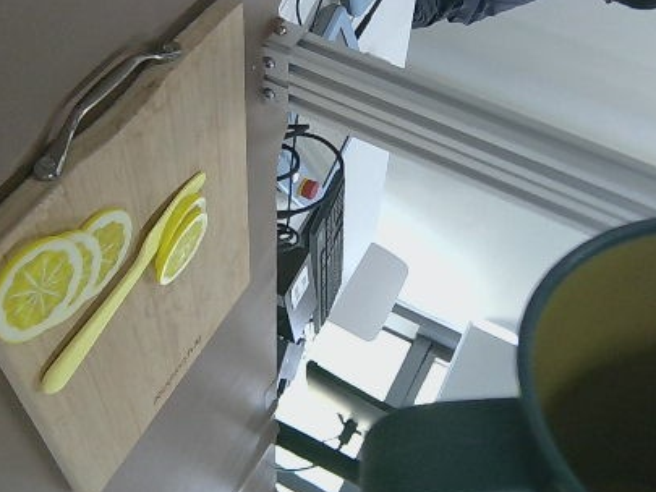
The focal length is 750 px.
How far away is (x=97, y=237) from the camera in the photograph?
423 mm

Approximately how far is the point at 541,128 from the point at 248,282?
1.090 feet

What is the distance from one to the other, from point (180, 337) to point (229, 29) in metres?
0.270

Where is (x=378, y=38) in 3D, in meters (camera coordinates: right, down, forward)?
(0.082, -0.339, 1.208)

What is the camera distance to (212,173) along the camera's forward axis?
54.3cm

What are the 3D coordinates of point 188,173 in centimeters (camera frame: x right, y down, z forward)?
(-9.4, -4.9, 50.6)

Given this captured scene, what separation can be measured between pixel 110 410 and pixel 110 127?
24.2cm

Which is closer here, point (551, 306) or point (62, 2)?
point (551, 306)

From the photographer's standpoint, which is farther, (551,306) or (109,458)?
(109,458)

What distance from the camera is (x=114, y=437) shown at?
1.928ft

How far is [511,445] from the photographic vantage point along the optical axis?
127mm

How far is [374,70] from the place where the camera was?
540mm

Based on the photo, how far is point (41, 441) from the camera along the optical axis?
20.40 inches

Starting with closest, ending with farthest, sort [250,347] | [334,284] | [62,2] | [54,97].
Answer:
[62,2], [54,97], [250,347], [334,284]

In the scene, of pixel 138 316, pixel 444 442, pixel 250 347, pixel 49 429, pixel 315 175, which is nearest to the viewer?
pixel 444 442

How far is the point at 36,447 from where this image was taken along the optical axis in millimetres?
514

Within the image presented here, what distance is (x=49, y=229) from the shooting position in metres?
0.383

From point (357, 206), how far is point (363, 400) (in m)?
0.566

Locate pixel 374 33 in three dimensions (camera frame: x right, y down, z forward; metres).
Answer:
(0.074, -0.337, 1.171)

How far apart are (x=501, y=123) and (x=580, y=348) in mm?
379

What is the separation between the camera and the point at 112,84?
0.392 metres

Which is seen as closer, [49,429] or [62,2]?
[62,2]

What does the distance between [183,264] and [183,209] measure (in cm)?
6.0
